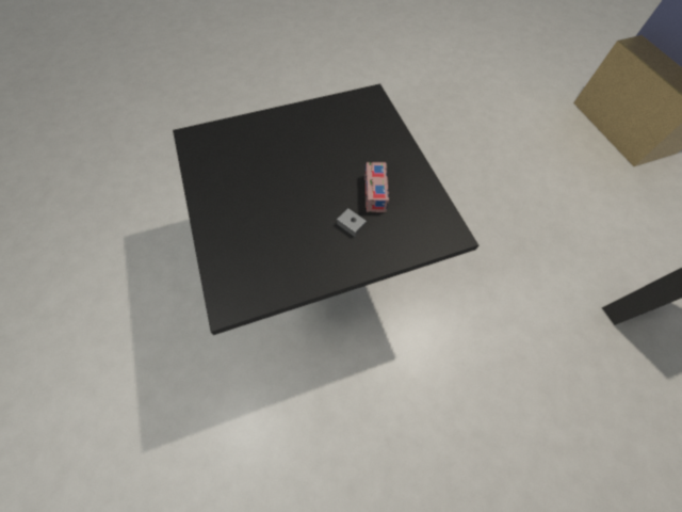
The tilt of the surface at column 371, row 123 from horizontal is 0°.
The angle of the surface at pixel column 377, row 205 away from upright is 1°.
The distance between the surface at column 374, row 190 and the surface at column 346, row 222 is 12.3 centimeters.
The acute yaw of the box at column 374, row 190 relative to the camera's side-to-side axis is 90°.
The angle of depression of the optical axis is 62°.
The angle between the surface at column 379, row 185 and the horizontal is 0°.
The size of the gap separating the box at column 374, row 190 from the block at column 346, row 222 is 4.1 centimeters.
